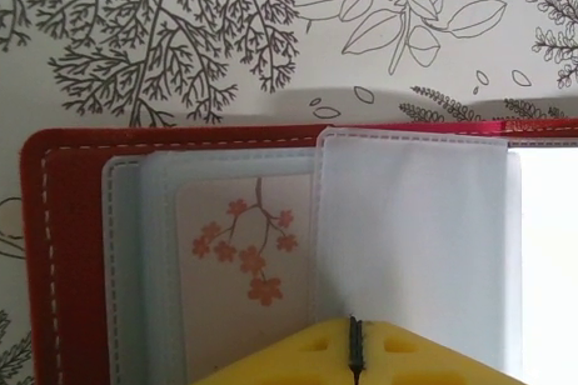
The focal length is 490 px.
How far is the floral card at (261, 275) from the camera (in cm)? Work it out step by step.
Physical span: about 2.3 cm
Opposite edges: (181, 281), (308, 273)
Apparent span = sqrt((308 - 181)^2 + (281 - 273)^2) = 127 px
Depth = focal length * physical span / apparent span = 490 * 2.3 / 127 = 8.9 cm
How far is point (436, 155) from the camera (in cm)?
10.2
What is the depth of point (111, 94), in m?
0.090
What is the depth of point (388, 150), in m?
0.099
